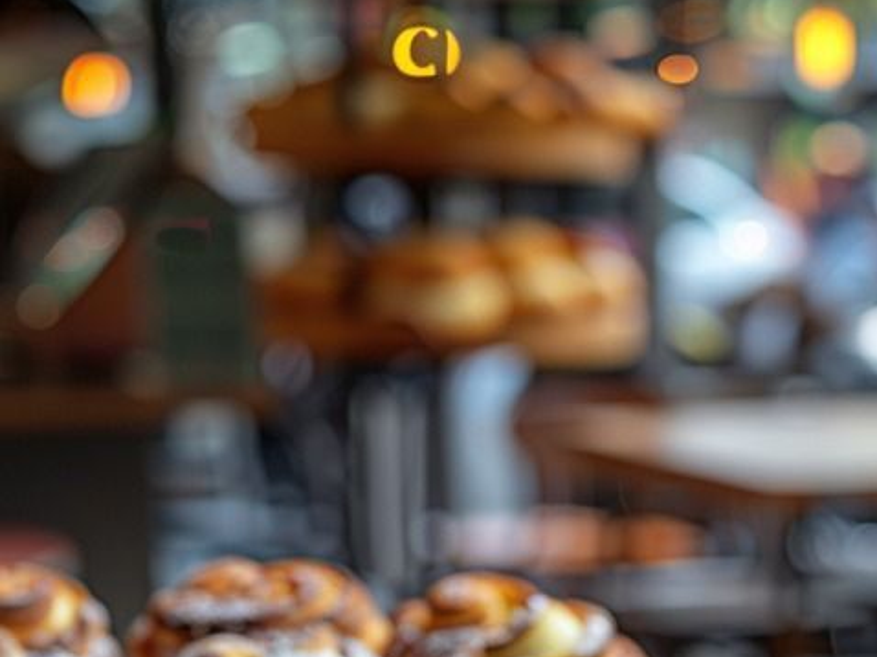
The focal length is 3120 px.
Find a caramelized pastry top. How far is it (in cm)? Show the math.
Pixel: (252, 608)
Endpoints: (131, 628), (367, 593)
Span in pixels = sqrt((367 - 131)^2 + (628 - 593)^2) = 239 px
Real span: about 7.8 cm
Distance from the camera = focal length * real span / span in pixels = 3120 * 7.8 / 239 = 101.8 cm
